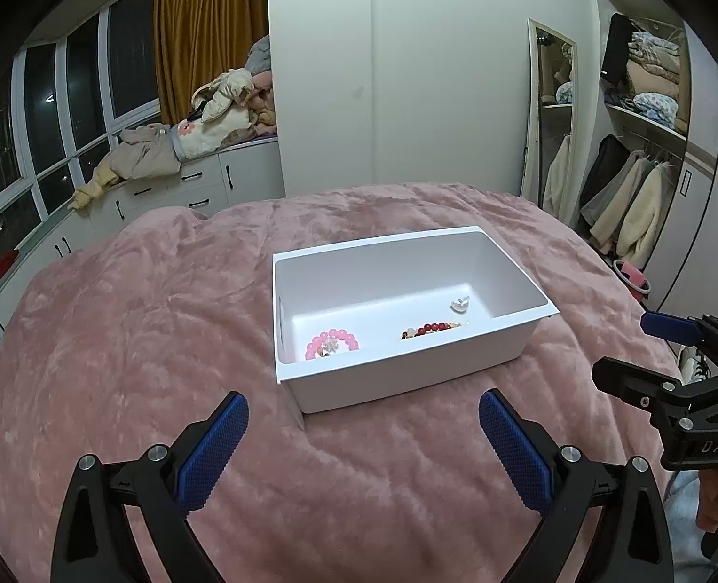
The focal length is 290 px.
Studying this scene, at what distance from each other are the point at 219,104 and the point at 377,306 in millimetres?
1371

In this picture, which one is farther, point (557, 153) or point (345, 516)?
point (557, 153)

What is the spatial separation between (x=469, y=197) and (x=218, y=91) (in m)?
1.322

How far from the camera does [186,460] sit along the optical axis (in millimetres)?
62

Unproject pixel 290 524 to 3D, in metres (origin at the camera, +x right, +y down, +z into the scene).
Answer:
(-0.062, 0.206, 0.191)

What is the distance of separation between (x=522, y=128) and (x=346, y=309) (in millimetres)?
1438

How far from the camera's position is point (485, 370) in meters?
0.321

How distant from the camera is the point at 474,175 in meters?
1.313

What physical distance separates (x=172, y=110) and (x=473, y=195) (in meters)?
2.008

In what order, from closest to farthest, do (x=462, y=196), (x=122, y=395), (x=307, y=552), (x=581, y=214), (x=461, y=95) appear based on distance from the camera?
1. (x=307, y=552)
2. (x=122, y=395)
3. (x=462, y=196)
4. (x=461, y=95)
5. (x=581, y=214)

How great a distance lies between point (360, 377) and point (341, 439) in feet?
0.250

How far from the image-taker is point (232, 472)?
0.222 meters

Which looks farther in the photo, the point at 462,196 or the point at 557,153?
the point at 557,153

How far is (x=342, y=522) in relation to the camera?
0.197 meters

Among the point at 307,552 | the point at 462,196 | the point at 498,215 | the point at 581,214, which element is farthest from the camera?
the point at 581,214

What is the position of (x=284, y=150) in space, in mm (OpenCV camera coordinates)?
(-304, -587, 1068)

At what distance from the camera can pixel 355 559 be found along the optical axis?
0.550ft

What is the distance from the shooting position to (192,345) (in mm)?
332

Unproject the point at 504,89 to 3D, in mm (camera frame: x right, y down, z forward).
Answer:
(694, -998, 1013)

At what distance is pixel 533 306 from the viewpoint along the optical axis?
0.973 ft

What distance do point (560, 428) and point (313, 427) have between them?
0.280 meters

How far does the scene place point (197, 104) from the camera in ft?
3.704

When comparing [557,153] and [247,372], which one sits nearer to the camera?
[247,372]
